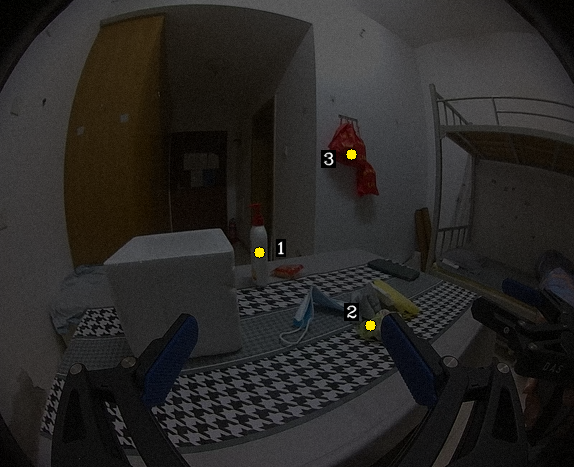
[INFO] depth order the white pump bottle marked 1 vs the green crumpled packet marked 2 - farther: The white pump bottle.
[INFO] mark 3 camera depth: 1.486 m.
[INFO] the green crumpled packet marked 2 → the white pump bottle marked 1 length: 0.298 m.
